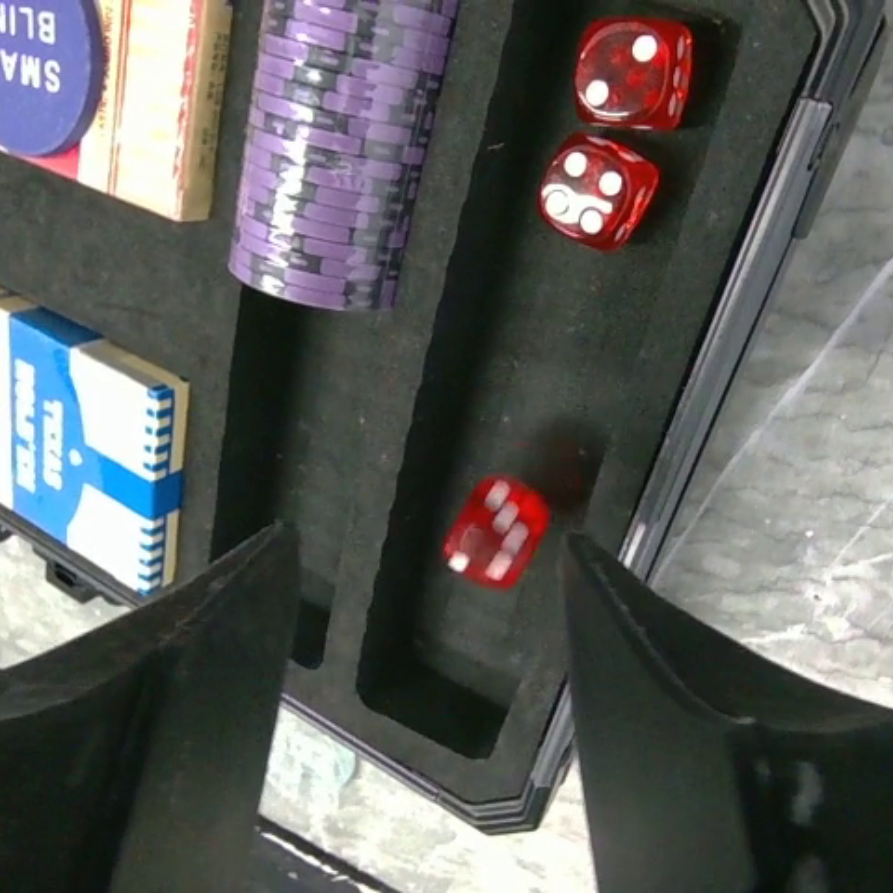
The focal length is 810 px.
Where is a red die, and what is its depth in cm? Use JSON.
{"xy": [637, 51], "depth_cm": 13.9}
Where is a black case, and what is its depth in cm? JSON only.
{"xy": [544, 367], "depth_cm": 18.5}
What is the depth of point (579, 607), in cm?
12.3
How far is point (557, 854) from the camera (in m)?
0.294
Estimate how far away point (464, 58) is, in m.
0.147
